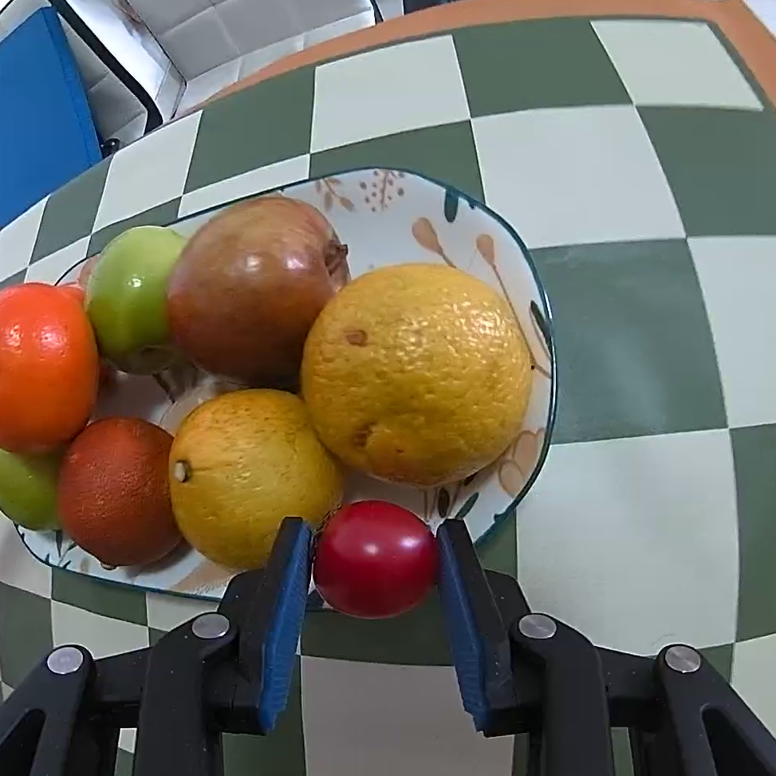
Knock the green fruit at (133, 269) into the small red fruit at (376, 554): which way does the small red fruit at (376, 554) go on camera, right or left? right
If a tracker's offset is estimated x minus true x (rightward positive), and it put the estimate on the small red fruit at (376, 554) when the truth was the green fruit at (133, 269), is the offset positive or negative? positive
